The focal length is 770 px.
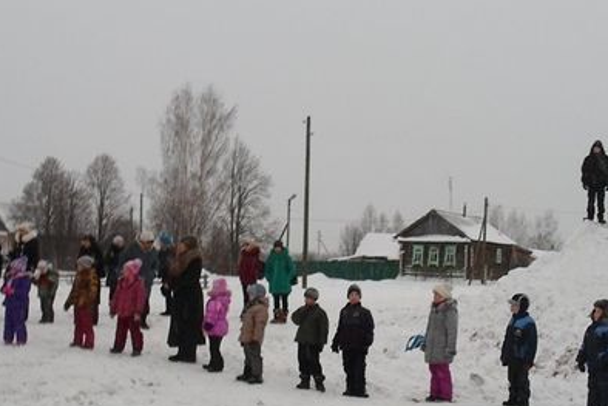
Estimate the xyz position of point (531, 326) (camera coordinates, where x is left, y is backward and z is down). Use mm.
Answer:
(-3495, -11611, 1902)

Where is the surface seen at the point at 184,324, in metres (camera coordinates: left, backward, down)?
(2.02, -13.07, 2.08)

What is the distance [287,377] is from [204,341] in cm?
156

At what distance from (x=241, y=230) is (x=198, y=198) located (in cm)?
2529

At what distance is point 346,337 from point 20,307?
5.57 m

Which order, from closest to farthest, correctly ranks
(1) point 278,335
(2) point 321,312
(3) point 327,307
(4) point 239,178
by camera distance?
(2) point 321,312 < (1) point 278,335 < (3) point 327,307 < (4) point 239,178

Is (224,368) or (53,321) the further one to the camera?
(53,321)

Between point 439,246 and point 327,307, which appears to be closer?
point 327,307

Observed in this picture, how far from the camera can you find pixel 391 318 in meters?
19.4

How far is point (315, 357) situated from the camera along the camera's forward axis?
12.3 meters

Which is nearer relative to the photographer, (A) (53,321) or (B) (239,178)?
(A) (53,321)

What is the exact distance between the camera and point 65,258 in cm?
6610

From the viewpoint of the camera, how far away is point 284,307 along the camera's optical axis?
60.0ft

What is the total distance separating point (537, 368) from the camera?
15.0 meters

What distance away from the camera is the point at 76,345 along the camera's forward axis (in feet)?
44.9

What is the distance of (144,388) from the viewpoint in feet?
34.7

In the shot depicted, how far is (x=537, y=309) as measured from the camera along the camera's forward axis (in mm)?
16666

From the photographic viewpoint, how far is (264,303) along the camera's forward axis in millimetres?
12335

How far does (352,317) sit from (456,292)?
1920 cm

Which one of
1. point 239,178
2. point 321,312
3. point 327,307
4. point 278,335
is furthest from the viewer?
point 239,178

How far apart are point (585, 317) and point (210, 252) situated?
1516 inches

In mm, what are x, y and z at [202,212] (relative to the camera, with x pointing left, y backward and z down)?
(5284, -40747, 535)

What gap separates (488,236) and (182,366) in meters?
56.6
